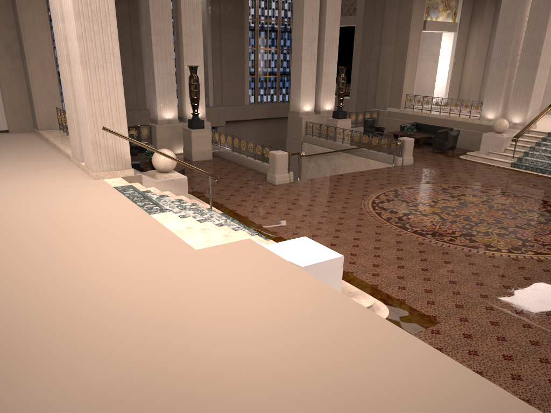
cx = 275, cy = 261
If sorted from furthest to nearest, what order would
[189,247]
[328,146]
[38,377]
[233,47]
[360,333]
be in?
[233,47], [328,146], [189,247], [360,333], [38,377]

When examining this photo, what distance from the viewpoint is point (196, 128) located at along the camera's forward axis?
48.5 ft

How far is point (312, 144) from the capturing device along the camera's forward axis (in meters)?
18.2

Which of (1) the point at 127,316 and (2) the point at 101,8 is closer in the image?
(1) the point at 127,316

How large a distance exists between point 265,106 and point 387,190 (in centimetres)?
1455

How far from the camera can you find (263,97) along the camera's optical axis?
25.7 meters

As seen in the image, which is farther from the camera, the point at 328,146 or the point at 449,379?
the point at 328,146

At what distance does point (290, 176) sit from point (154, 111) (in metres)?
5.88

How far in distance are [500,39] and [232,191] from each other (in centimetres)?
1132

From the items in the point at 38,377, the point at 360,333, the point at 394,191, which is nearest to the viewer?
the point at 38,377

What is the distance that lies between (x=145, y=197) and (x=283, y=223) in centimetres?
297

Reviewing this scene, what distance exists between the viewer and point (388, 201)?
37.1ft

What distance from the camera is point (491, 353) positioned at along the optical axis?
5559 mm

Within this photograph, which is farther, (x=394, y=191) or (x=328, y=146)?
(x=328, y=146)

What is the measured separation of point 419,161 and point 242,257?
464 inches

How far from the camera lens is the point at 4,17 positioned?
1235 centimetres

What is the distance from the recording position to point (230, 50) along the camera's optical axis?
2302 centimetres

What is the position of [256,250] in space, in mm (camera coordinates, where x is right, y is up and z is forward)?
(-226, 129, 5783)

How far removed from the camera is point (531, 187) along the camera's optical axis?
12.8 m

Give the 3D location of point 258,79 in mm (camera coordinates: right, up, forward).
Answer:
(-926, 9587, 25090)

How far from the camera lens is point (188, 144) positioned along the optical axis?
14.9 m

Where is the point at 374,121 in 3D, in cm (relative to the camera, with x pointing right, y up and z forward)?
(409, 576, 1954)

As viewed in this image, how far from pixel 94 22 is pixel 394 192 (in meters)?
7.65
